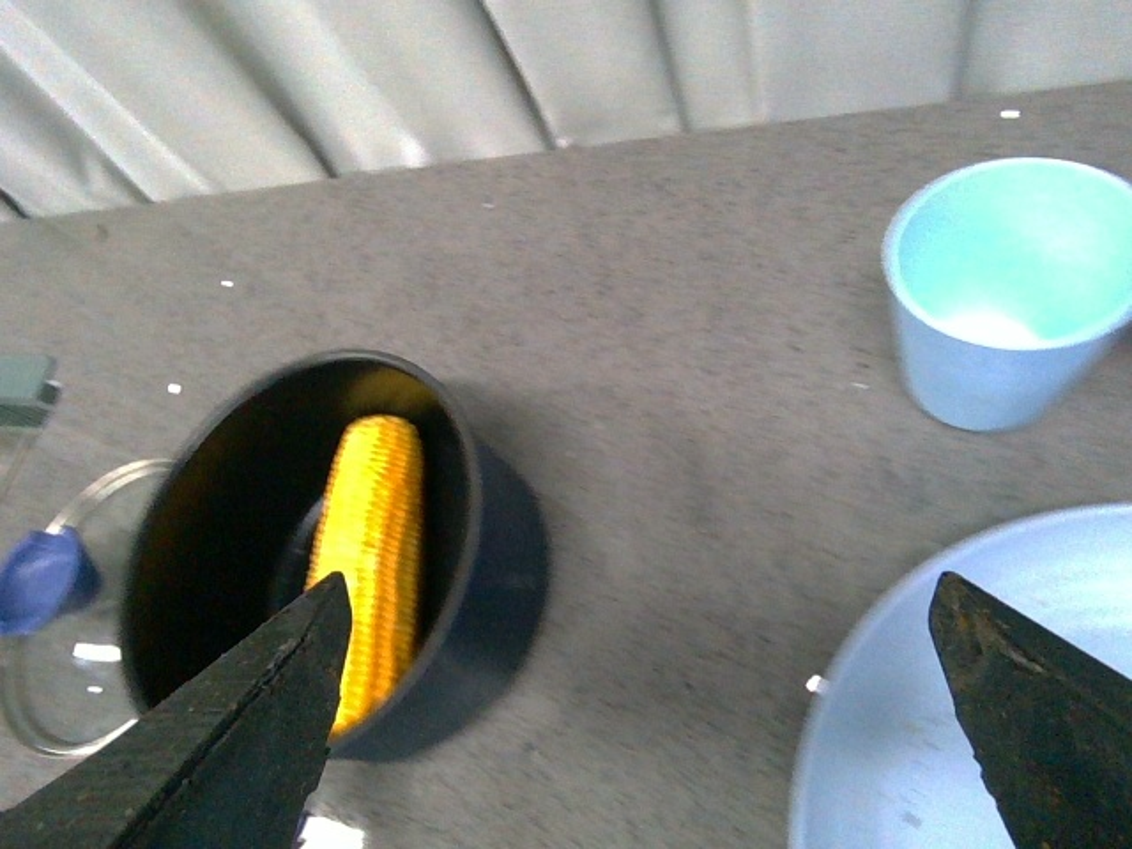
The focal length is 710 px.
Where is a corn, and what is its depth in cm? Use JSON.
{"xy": [367, 540], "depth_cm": 31.5}
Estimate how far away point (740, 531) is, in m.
0.306
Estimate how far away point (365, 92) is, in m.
0.447
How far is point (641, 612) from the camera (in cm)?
30.6
